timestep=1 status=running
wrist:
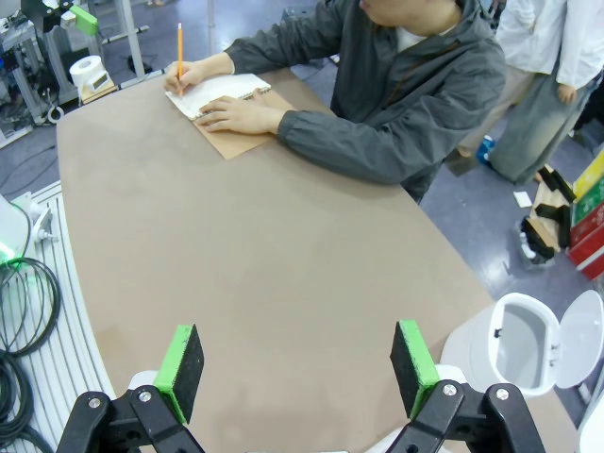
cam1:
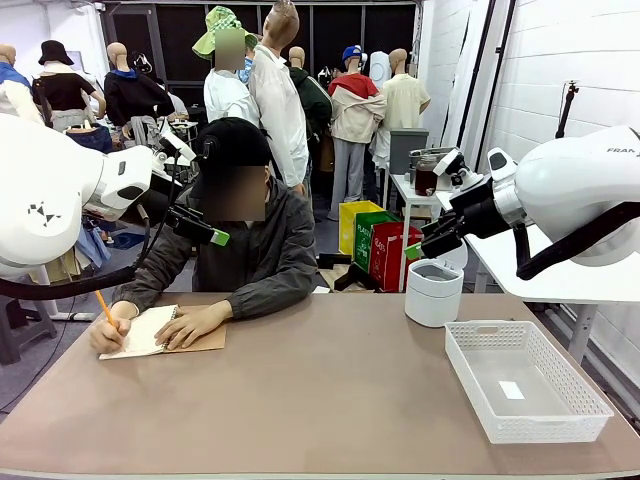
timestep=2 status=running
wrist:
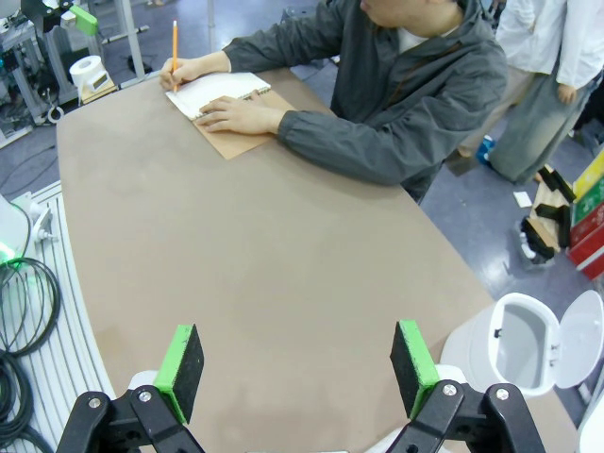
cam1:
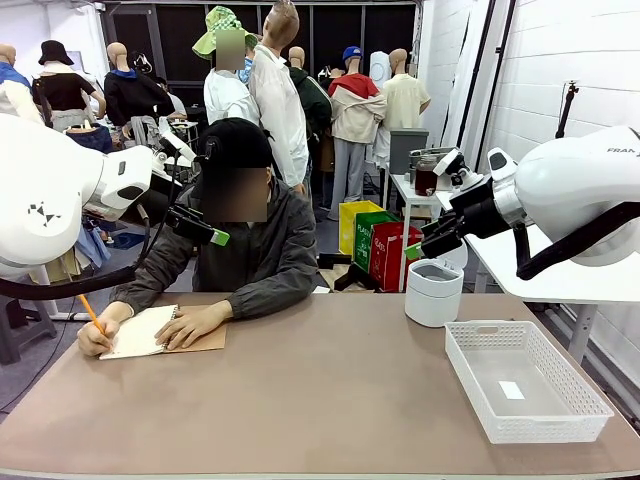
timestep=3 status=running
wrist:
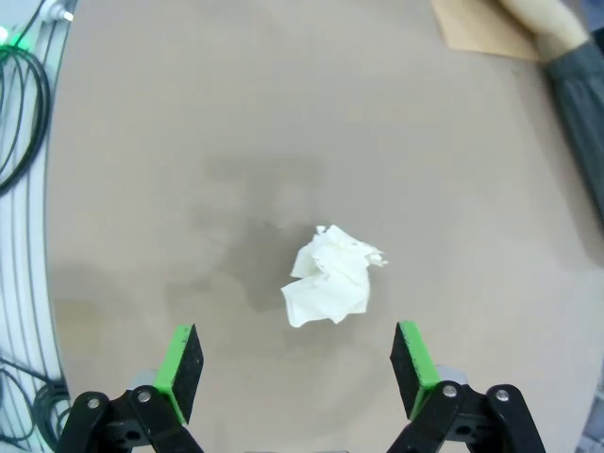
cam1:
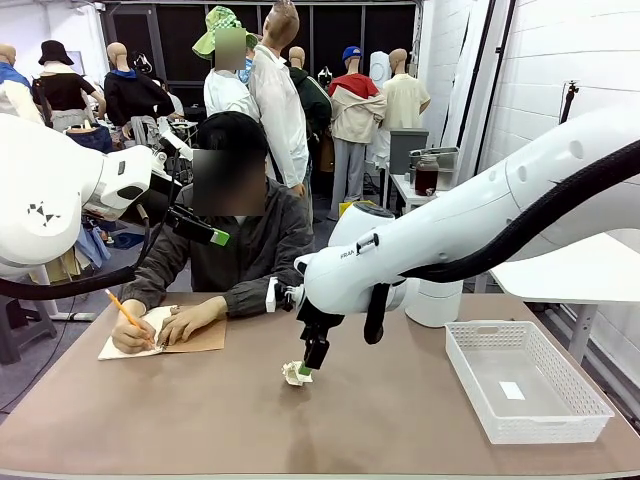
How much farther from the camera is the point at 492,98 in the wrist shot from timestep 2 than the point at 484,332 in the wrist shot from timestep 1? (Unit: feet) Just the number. 0.5
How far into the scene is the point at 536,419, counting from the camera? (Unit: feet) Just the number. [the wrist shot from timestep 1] 1.4
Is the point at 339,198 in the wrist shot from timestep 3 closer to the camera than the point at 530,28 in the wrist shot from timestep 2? yes
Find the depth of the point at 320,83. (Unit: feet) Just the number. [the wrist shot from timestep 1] 7.2
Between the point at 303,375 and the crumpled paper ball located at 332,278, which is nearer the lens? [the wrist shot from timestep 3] crumpled paper ball located at 332,278
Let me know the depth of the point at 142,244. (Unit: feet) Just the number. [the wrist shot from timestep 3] 0.7
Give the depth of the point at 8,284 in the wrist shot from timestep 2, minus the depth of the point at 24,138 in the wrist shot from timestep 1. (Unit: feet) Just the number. -4.0
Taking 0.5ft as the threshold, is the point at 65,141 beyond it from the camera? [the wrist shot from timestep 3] yes
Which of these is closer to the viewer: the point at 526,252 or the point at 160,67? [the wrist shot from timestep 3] point at 160,67
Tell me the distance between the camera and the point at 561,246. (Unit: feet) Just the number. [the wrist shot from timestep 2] 5.6
